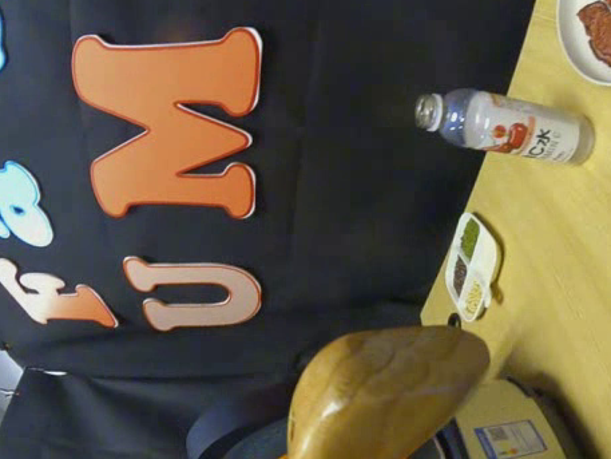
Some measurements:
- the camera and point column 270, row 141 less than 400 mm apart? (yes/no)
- No.
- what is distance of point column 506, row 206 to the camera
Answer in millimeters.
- 547 mm.
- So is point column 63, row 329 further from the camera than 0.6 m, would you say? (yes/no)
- Yes.
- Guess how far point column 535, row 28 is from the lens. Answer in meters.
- 0.443 m.
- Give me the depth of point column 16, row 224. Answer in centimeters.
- 73.8 cm.
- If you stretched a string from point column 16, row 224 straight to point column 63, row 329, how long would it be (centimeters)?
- 36.1 cm.
